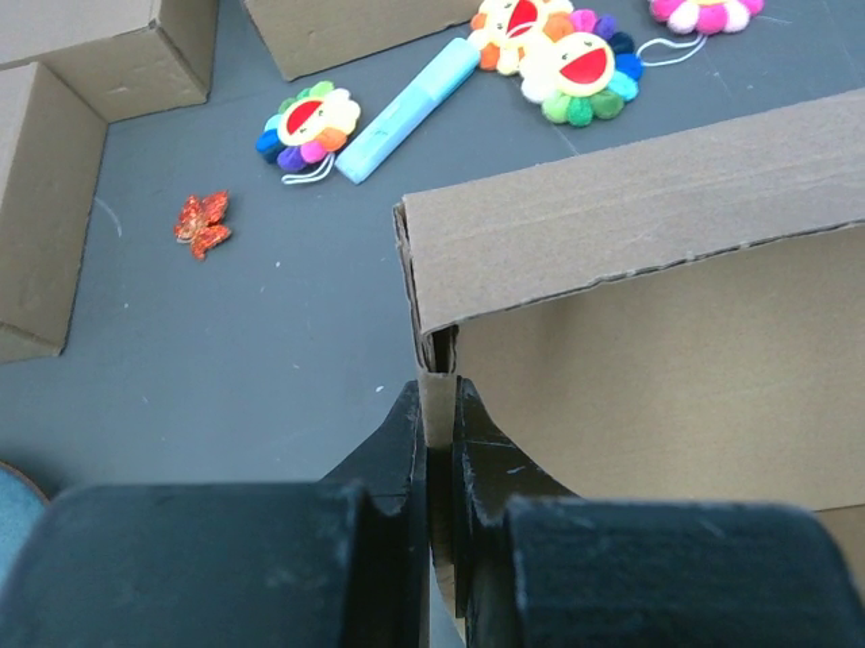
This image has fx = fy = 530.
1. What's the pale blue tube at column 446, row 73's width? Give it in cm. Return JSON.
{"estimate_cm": 2.1}
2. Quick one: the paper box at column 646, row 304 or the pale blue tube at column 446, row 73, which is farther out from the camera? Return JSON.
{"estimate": "pale blue tube"}
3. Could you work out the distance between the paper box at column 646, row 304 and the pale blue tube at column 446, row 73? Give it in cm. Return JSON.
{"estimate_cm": 23.6}
